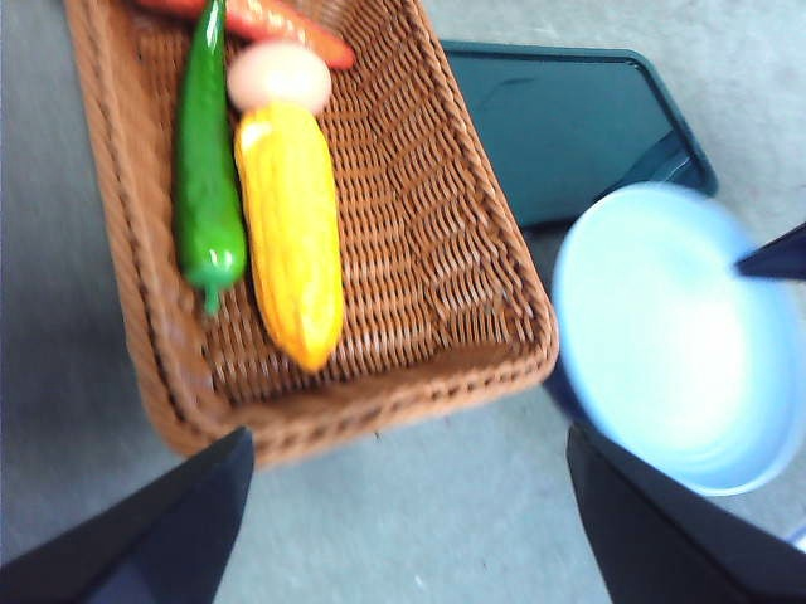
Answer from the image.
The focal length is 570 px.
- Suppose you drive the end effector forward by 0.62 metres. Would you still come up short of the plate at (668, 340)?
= no
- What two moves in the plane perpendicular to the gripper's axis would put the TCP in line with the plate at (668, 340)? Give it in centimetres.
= right: 18.2 and down: 9.9
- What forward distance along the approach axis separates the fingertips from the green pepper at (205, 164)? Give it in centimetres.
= 18.3
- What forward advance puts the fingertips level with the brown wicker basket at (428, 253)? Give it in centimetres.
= 22.6
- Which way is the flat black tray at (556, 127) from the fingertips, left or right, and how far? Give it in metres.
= right: 0.116
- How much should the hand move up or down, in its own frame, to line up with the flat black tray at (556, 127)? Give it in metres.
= up: 0.041
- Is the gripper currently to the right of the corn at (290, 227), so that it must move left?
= yes
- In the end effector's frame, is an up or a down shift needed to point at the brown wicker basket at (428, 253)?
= down
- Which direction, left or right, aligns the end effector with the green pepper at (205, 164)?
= left
